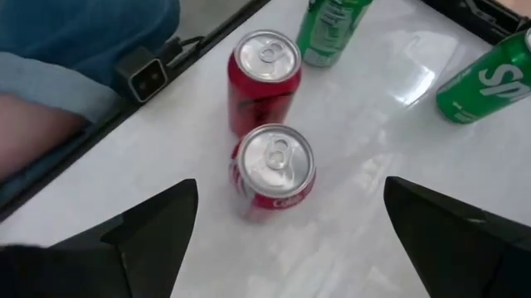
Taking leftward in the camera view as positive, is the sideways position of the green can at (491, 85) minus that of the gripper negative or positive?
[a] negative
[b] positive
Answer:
a
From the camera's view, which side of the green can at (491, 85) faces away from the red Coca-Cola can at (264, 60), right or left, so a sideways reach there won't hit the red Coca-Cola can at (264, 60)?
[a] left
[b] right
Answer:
b
